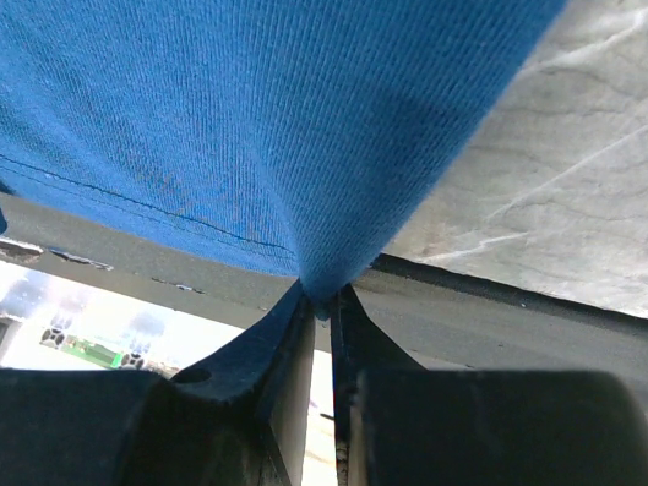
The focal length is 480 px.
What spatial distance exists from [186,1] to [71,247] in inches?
6.42

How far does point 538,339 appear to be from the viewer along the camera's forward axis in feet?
0.46

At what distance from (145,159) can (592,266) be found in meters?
0.10

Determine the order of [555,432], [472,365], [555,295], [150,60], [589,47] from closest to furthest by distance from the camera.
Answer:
[555,432]
[589,47]
[150,60]
[555,295]
[472,365]

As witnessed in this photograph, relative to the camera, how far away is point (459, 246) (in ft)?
0.35

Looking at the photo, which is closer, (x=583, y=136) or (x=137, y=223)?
(x=583, y=136)

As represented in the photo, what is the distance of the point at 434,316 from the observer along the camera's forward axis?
14.5 cm

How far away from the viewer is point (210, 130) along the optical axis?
0.285 ft

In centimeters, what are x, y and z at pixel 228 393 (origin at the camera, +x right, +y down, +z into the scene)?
(-1.2, 2.0, 6.4)

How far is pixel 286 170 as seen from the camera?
0.283ft

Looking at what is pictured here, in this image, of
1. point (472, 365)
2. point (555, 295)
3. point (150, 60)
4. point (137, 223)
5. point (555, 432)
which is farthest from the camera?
point (472, 365)

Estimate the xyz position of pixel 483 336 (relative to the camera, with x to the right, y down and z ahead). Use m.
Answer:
(0.050, 0.029, 0.149)

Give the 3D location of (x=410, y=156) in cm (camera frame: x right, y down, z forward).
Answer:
(1.4, -1.4, 7.4)

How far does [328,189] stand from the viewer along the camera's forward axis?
86mm

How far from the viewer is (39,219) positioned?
0.18 meters

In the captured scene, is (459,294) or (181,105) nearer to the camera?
(181,105)

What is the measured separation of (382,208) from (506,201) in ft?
0.07

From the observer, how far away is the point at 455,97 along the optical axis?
0.06 metres

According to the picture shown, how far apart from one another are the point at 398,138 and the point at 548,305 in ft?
0.24

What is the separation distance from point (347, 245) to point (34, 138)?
2.91 inches

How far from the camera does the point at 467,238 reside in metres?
0.10

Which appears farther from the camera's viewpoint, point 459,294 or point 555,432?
point 459,294

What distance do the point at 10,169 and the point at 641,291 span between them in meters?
0.15
